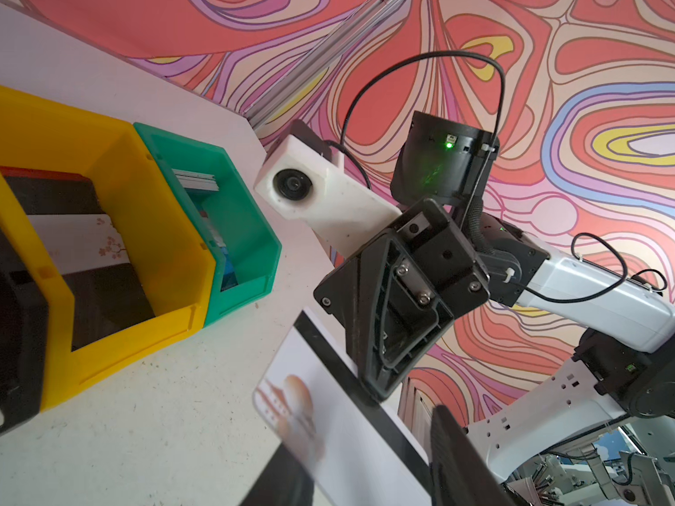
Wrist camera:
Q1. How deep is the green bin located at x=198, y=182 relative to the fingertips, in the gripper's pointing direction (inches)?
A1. 11.4 in.

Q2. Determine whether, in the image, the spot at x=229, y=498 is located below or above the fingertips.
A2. Below.

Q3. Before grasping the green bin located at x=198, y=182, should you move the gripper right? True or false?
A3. False.

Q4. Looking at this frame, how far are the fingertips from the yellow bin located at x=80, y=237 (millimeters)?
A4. 291 mm.

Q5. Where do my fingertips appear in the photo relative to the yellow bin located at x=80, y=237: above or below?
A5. Below.

